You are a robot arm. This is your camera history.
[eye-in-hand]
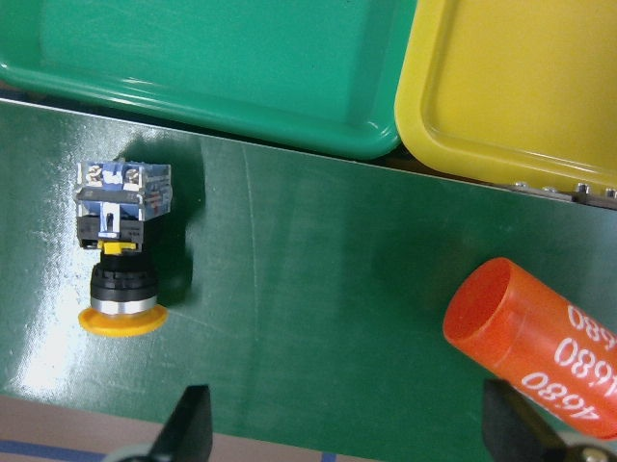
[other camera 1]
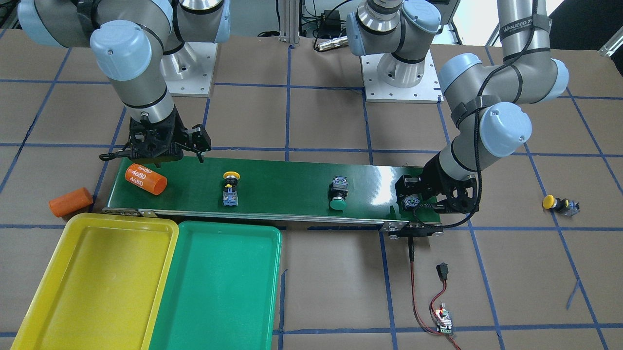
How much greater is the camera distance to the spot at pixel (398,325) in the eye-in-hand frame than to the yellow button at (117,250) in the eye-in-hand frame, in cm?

3.1

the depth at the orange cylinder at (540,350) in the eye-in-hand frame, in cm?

18.2

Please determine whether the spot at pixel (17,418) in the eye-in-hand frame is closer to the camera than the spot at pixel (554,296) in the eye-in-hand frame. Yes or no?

No.

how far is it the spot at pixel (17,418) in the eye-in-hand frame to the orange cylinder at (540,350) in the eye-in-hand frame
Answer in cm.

33.3

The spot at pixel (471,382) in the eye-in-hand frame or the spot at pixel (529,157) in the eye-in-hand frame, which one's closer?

spot at pixel (471,382) in the eye-in-hand frame

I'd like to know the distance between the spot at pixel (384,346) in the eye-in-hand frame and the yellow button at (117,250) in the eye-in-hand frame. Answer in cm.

13.3

